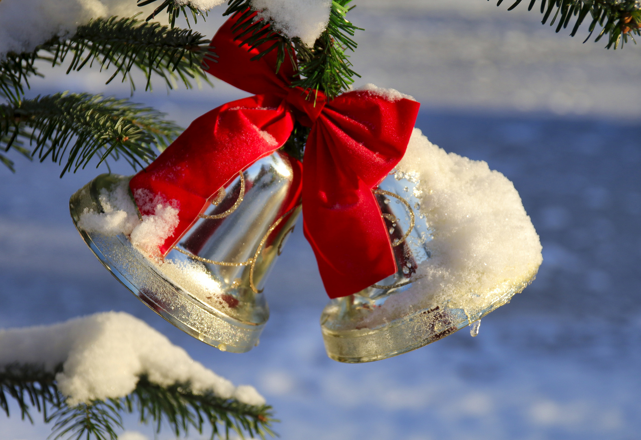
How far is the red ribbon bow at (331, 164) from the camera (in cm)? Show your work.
Edge pixels: (152, 161), (393, 273)
Actual span ≈ 8.8 cm
Span in pixels = sqrt((393 - 152)^2 + (273 - 161)^2) = 266 px
Focal length ≈ 3740 px
Distance = focal length * actual span / span in pixels = 3740 * 8.8 / 266 = 123.7 cm
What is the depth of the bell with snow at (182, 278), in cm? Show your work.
Edge pixels: (70, 211), (300, 211)
Actual span ≈ 7.7 cm
Span in pixels = 300 - 70 = 230 px
Distance = focal length * actual span / span in pixels = 3740 * 7.7 / 230 = 125.2 cm
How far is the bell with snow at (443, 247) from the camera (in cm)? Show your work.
Edge pixels: (454, 153), (350, 362)
Actual span ≈ 7.8 cm
Span in pixels = sqrt((454 - 350)^2 + (362 - 153)^2) = 233 px
Distance = focal length * actual span / span in pixels = 3740 * 7.8 / 233 = 125.2 cm
